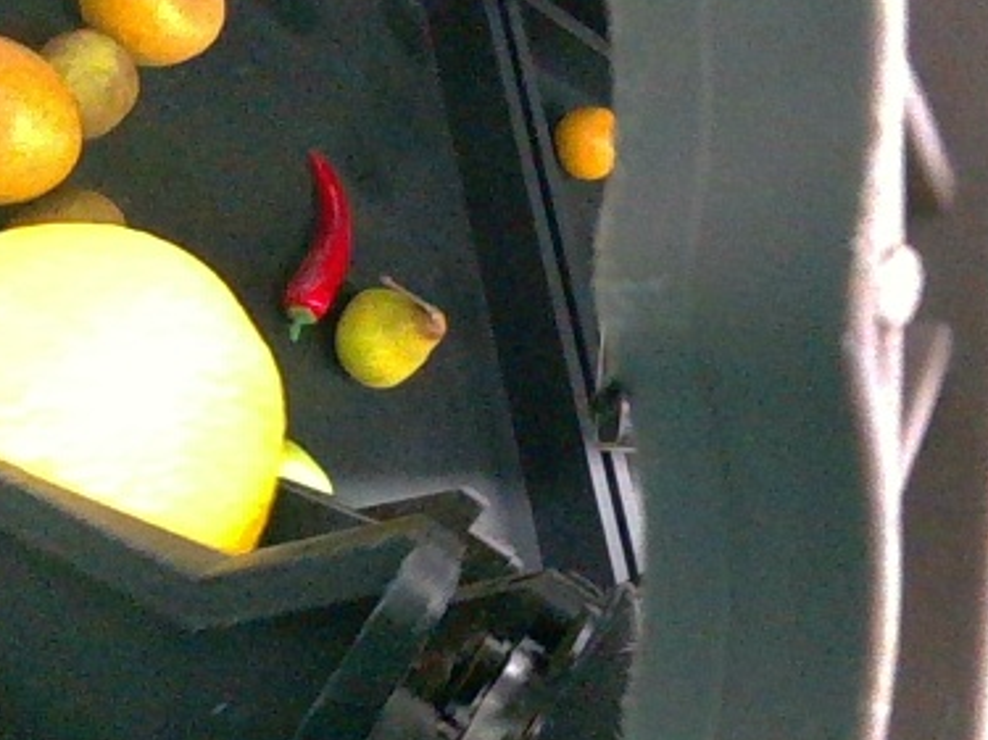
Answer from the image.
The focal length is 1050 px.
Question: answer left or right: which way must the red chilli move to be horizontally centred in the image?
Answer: Right.

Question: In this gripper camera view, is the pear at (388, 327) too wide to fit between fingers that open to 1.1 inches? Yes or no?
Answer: Yes.

